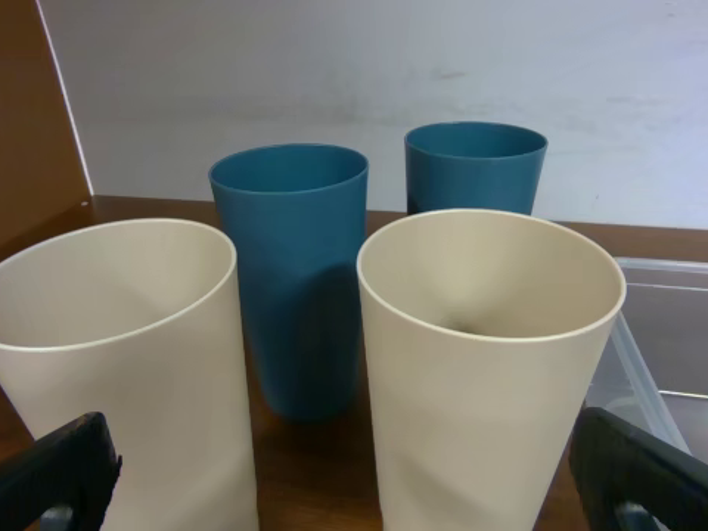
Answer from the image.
distance from camera to the cream cups near column 117, row 368, in mm?
Answer:
143 millimeters.
How much is the distance from the cream cups near column 117, row 368 to the spot at column 512, row 429, in mm?
Answer:
123 millimeters.
How far does the camera sit from the spot at column 652, row 309, in mm?
Answer:
425 millimeters.
Check whether the distance from the camera to the spot at column 512, row 429 exceeds 100 millimeters. Yes or no?
Answer:
Yes.
Would the spot at column 154, row 328 be farther from the viewpoint than the spot at column 376, row 407? Yes or no?
Answer:
No.
